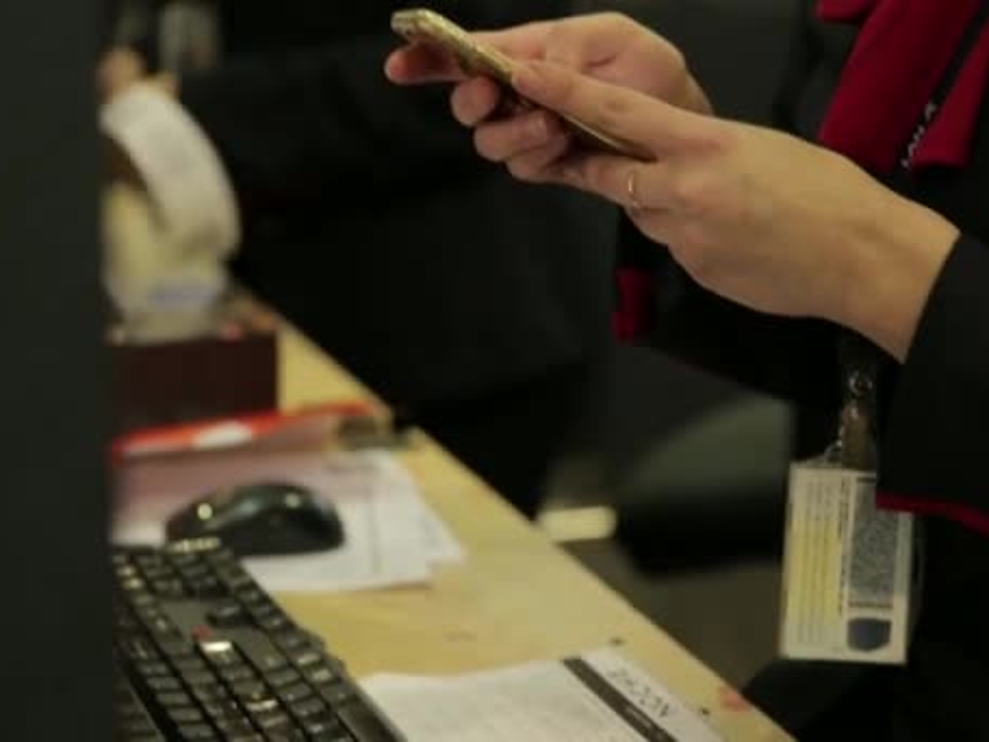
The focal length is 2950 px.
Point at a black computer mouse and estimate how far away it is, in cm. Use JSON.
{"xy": [261, 519], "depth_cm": 174.3}
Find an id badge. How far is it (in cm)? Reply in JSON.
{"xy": [844, 539], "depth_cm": 150.1}
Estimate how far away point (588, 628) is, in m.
1.626
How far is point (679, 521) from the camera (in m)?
2.110
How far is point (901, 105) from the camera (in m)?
1.484
